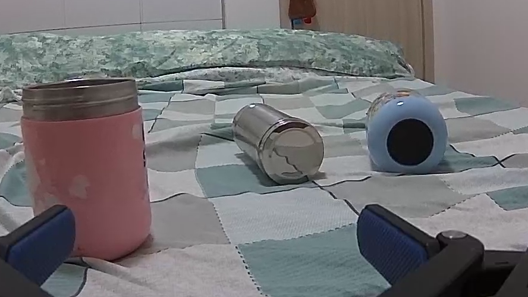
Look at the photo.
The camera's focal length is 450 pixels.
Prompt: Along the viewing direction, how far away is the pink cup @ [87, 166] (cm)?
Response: The z-distance from the camera to the pink cup @ [87, 166] is 25.4 cm.

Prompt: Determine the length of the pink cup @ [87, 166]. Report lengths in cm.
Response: Taking its longest dimension, the pink cup @ [87, 166] measures about 11.1 cm.

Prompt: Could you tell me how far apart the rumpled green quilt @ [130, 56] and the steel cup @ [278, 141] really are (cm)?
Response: The steel cup @ [278, 141] lies at a distance from the rumpled green quilt of about 82.9 cm.

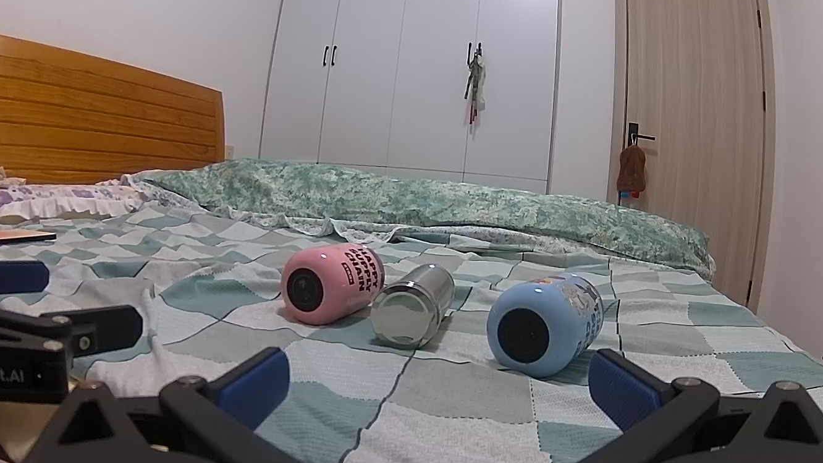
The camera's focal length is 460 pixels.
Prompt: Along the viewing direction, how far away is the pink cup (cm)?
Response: The z-distance from the camera to the pink cup is 45.3 cm.

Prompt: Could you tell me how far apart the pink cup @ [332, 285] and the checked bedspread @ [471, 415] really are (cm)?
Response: The checked bedspread lies at a distance from the pink cup of about 22.8 cm.

